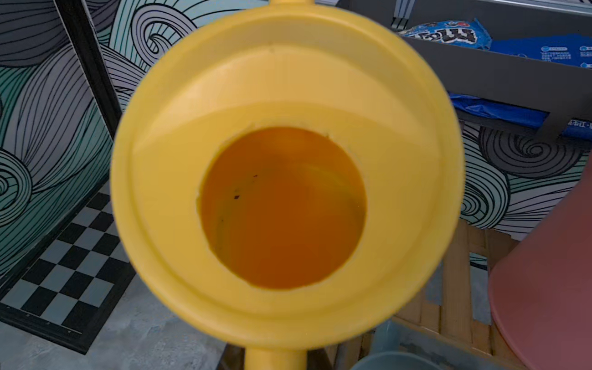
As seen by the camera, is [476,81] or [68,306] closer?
[476,81]

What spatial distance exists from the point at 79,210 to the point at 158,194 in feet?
1.902

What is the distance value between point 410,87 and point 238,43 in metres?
0.045

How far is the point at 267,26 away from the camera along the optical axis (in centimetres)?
7.9

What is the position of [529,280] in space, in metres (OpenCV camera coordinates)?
(0.137, 0.053, 0.197)

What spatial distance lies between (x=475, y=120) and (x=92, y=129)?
0.685 metres

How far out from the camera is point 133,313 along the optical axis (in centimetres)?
45.4

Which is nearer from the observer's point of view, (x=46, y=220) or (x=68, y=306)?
(x=68, y=306)

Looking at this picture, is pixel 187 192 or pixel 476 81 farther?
pixel 476 81

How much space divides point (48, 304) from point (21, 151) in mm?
259

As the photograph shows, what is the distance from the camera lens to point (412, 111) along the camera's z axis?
0.079 metres

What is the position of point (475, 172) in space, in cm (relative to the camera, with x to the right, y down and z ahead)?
(27.4, -1.8, 50.2)

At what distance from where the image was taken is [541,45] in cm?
32.4

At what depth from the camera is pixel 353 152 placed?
3.13 inches

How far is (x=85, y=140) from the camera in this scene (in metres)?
0.611

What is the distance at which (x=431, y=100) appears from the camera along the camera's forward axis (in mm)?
78

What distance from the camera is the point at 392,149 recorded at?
79 millimetres
